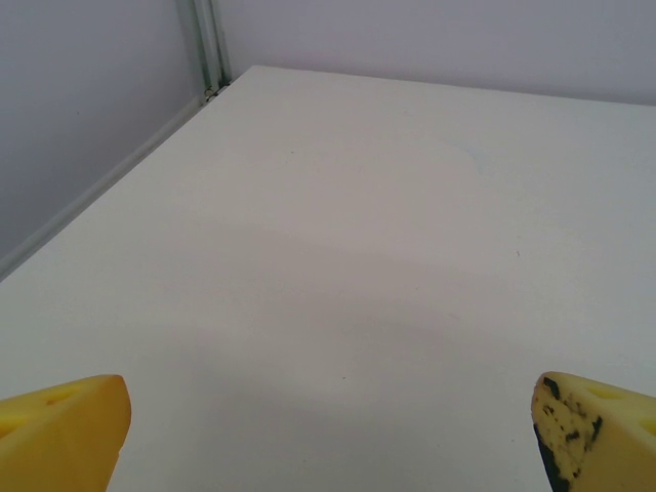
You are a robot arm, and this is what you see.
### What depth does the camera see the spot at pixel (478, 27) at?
37.1 cm

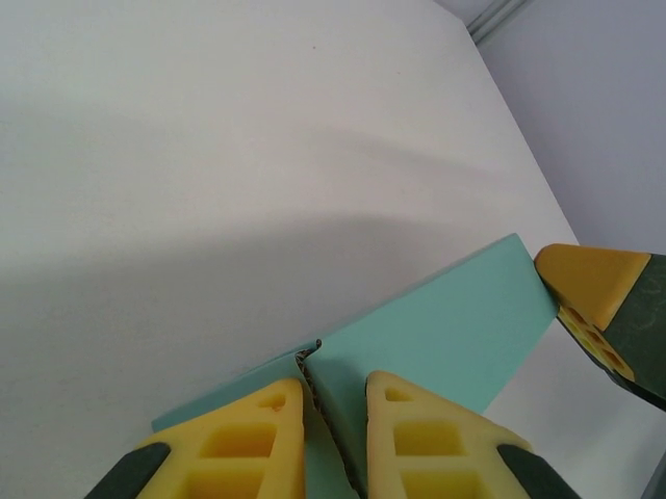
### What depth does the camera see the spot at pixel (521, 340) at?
15.6 cm

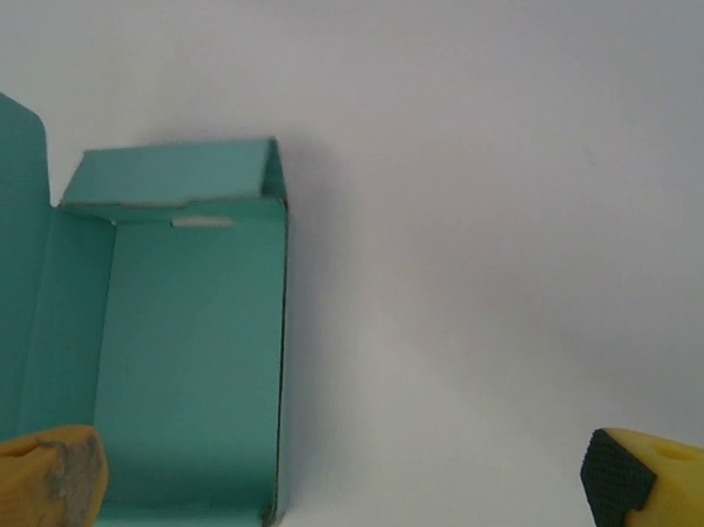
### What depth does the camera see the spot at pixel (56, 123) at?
30.1 cm

